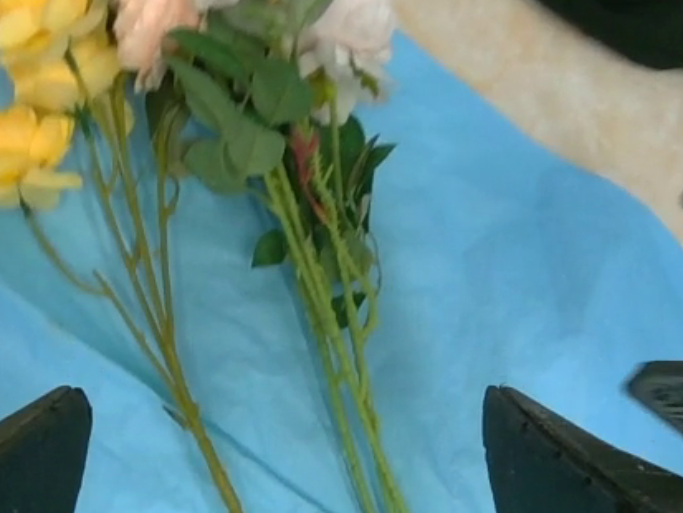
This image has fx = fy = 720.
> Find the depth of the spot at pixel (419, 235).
42.8 cm.
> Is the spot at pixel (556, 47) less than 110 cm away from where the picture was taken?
Yep.
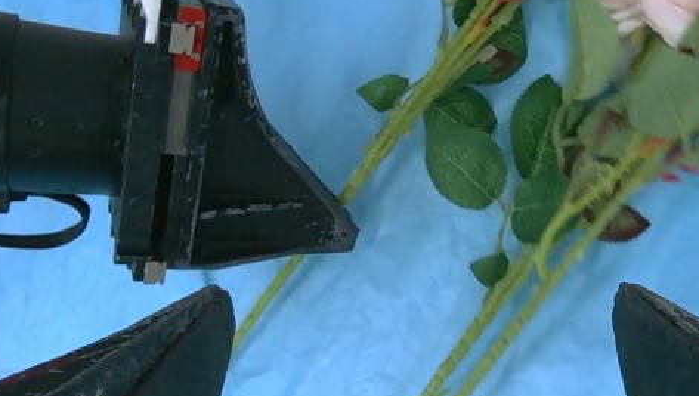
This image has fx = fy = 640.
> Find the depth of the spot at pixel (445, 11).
31.9 cm.
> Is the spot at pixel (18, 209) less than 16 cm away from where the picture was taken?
Nope.
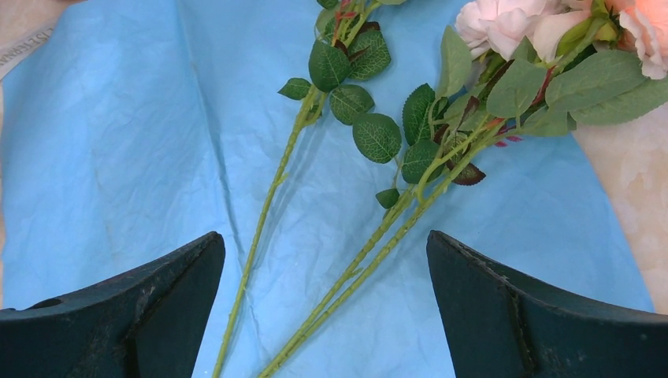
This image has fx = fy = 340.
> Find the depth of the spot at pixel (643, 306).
21.6 cm.
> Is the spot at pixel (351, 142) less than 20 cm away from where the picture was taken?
Nope.
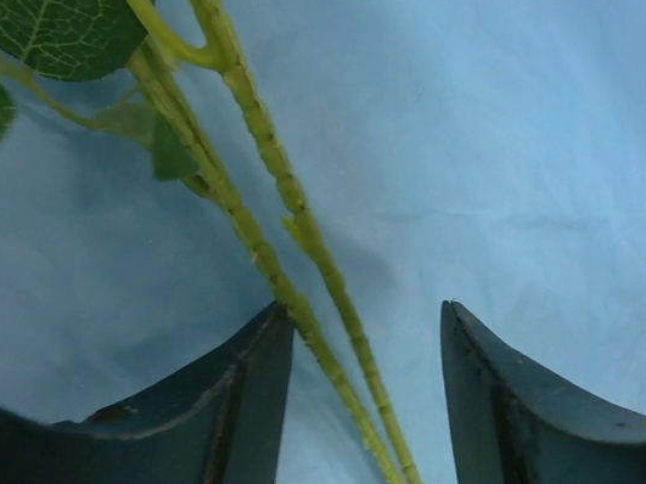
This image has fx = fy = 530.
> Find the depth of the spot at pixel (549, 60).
19.5 cm.
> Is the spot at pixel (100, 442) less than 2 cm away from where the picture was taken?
Nope.
